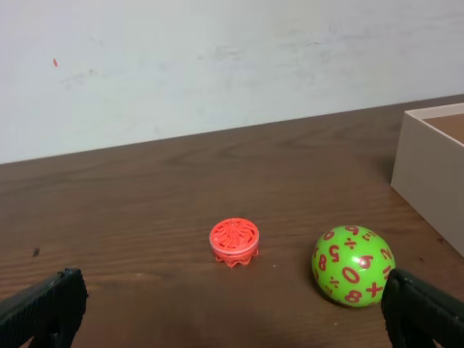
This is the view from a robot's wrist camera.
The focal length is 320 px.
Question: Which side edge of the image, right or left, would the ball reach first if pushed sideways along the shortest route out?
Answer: right

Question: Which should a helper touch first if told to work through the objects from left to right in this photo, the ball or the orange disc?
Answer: the orange disc

